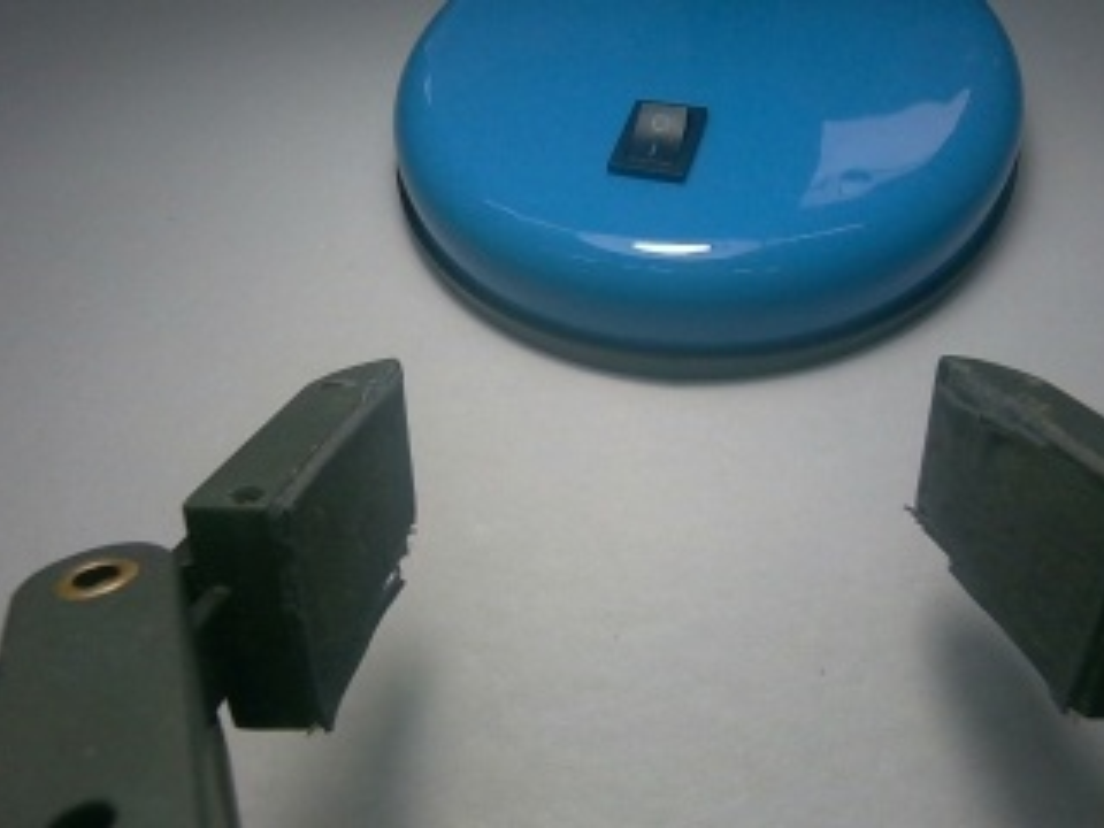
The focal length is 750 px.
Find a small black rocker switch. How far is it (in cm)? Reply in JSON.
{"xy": [657, 139], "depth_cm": 14.5}
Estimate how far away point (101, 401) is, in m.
0.15
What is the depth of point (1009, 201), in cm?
16.7
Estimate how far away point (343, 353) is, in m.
0.16
